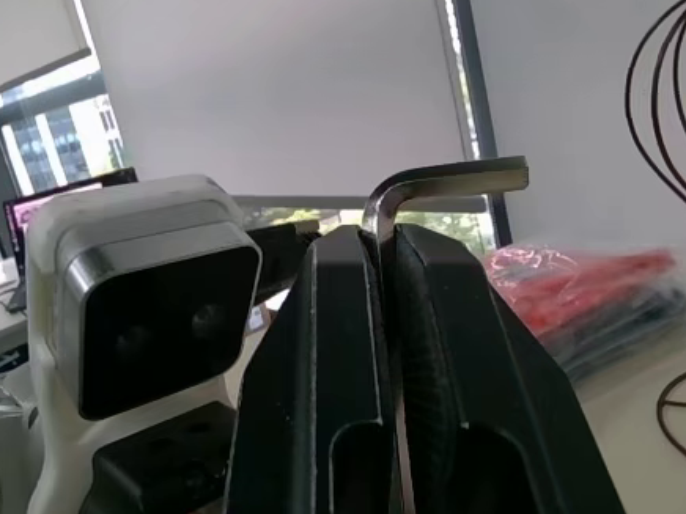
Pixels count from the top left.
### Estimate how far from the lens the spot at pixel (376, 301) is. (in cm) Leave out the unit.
7.6

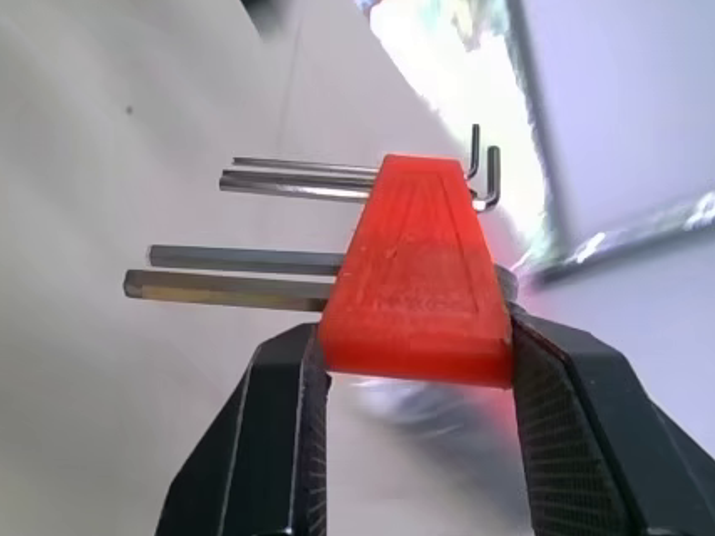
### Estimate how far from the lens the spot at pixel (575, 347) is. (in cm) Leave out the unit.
8.0

